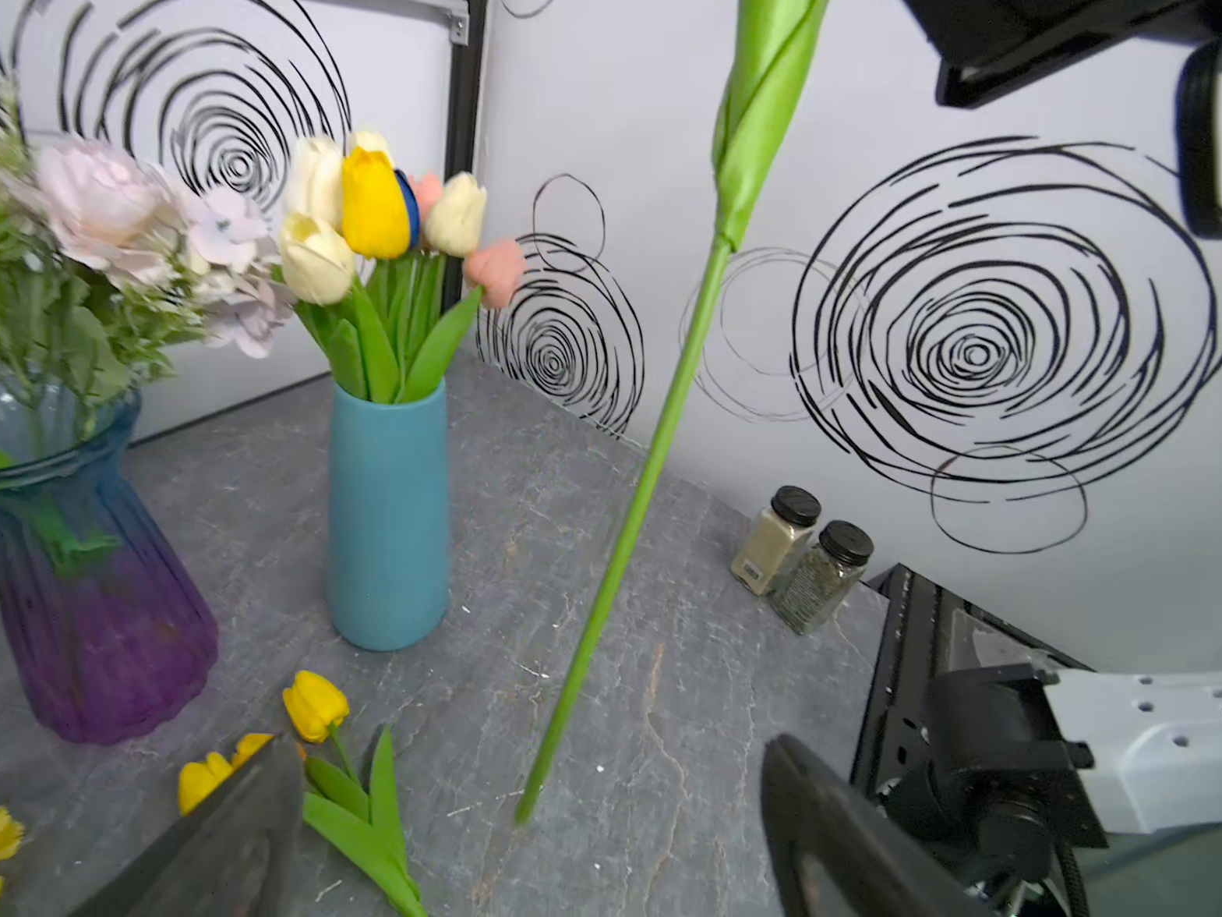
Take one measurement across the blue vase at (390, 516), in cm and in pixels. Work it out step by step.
True span ≈ 8.2 cm
Opposite edges: (329, 516), (448, 516)
Span in pixels = 448 − 329 = 119 px
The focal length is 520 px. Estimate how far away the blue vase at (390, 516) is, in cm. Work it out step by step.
Distance from the camera = focal length × true span ÷ span in pixels = 520 × 8.2 ÷ 119 = 35.8 cm
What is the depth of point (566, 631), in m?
0.47
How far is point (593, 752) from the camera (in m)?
0.40
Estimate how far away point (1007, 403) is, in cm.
50.2
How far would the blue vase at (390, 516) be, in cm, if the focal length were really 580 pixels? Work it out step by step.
Distance from the camera = focal length × true span ÷ span in pixels = 580 × 8.2 ÷ 119 = 40.0 cm
